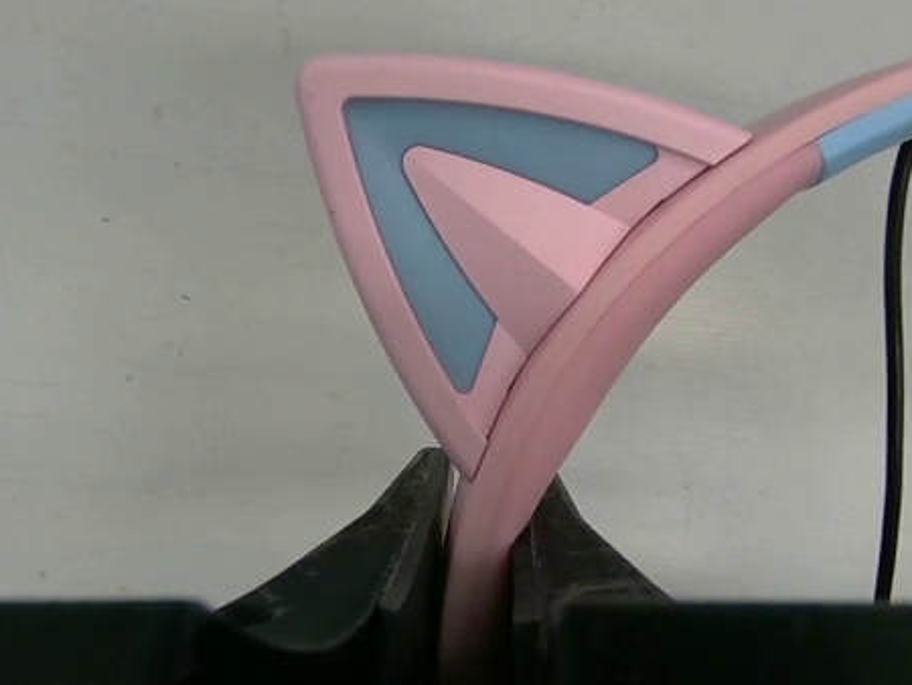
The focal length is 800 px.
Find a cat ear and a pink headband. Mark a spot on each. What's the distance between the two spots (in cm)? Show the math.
Cat ear: pixel (471, 211), depth ≈ 9.7 cm
Pink headband: pixel (694, 211), depth ≈ 9.6 cm
Gap in the image plane ≈ 2.7 cm
Depth gap = 9.7 − 9.6 = 0.1 cm
Straight-line distance = √(gap in the image plane² + depth gap²) = √(2.7² + 0.1²) = 2.7 cm
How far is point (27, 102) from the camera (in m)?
0.341
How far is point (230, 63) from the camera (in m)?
0.352
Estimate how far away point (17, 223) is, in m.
0.341
